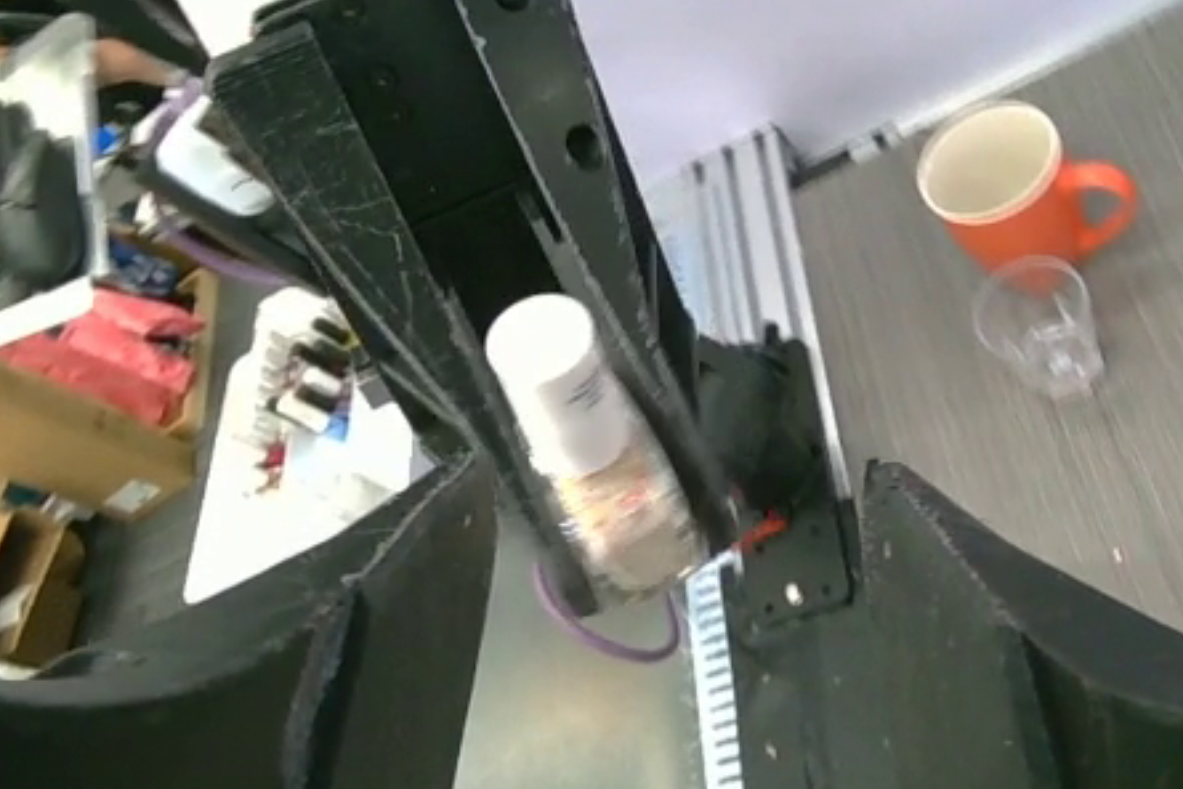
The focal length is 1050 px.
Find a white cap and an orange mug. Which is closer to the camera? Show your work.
White cap: pixel (562, 389), depth: about 15.9 cm
Orange mug: pixel (998, 179), depth: about 62.2 cm
Depths: 15.9 < 62.2
Closer: white cap
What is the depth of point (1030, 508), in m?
0.60
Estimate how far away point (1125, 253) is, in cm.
63.7
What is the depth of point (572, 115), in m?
0.21
